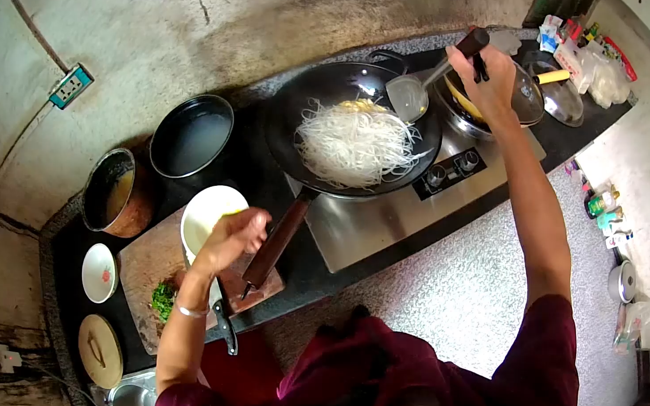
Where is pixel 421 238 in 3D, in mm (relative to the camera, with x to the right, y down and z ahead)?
(217, 80, 579)

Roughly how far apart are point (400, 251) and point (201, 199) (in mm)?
463

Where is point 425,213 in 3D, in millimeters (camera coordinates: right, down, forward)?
(348, 34, 900)

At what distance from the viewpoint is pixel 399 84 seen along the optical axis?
1.817 feet

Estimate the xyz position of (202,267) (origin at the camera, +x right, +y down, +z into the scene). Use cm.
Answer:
(-16.5, 8.5, 33.1)

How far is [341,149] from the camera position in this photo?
542 mm

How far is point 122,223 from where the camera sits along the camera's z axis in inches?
21.54

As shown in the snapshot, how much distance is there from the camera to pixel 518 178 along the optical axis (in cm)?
25.5

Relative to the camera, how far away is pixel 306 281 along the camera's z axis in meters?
0.583

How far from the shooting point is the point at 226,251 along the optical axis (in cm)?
33.6

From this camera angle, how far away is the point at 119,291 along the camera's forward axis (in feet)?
2.053

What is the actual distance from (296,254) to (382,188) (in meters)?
0.237

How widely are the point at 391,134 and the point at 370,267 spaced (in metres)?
0.297

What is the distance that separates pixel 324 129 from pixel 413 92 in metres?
0.216

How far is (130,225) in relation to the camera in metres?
0.583

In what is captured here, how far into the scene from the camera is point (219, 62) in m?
0.594
